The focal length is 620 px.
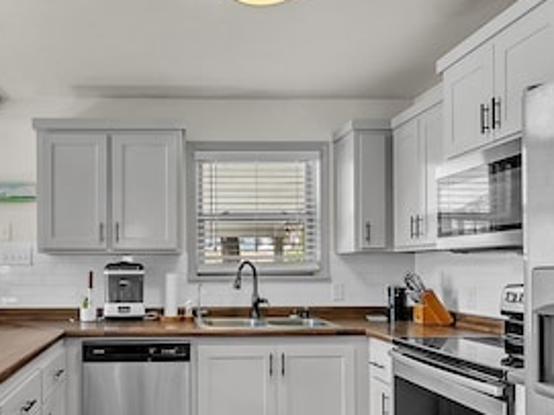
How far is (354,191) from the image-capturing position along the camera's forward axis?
155 inches

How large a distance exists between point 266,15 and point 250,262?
162 centimetres

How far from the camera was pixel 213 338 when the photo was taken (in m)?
3.37

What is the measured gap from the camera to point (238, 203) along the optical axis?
4.18 metres

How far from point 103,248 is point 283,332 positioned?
3.94ft

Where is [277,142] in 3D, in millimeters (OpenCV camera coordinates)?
(-26, -422, 4226)

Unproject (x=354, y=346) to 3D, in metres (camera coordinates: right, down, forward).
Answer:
(0.41, 0.77, 3.46)

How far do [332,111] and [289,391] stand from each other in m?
1.92

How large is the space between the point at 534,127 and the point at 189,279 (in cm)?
276

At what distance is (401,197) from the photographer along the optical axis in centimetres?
380

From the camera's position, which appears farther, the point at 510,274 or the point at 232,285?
the point at 232,285

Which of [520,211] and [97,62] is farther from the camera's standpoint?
[97,62]

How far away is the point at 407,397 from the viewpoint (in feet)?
9.46

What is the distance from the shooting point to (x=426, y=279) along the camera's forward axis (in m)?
4.19

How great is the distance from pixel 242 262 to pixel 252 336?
808 mm

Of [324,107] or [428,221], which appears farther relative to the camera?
[324,107]

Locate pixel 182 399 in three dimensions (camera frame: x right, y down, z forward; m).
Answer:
(-0.52, 1.07, 3.30)

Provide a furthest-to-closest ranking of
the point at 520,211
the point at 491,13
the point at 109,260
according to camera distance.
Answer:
the point at 109,260
the point at 491,13
the point at 520,211

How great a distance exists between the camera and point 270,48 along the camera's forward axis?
11.5 ft

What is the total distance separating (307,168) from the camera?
14.1 feet

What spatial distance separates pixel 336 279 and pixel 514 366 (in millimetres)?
2093

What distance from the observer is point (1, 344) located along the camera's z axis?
8.13ft

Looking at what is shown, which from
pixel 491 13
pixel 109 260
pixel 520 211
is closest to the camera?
pixel 520 211
